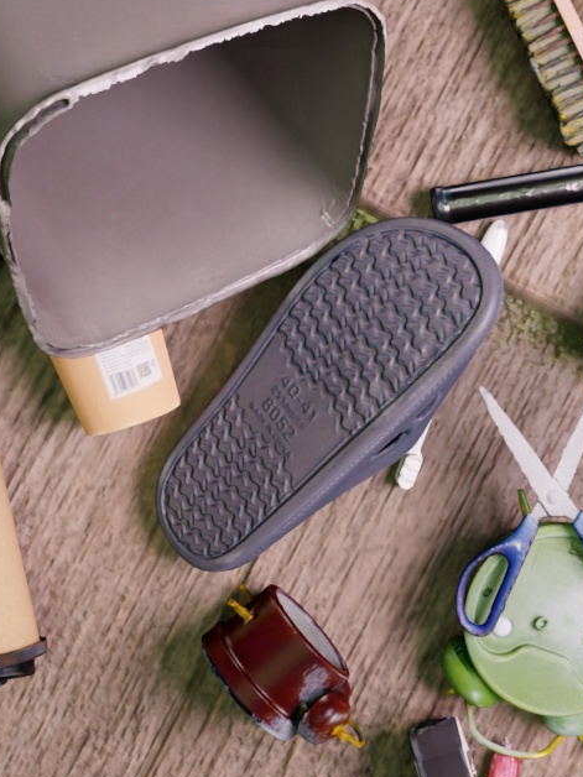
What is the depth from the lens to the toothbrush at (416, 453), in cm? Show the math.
Opposite edges: (502, 220), (402, 489)
Physical span across the line of sight ≈ 18.1 cm
Apparent span = √((502 − 402)² + (489 − 220)²) = 287 px
Focal length ≈ 1140 px
Depth = focal length × physical span / apparent span = 1140 × 18.1 / 287 = 71.9 cm
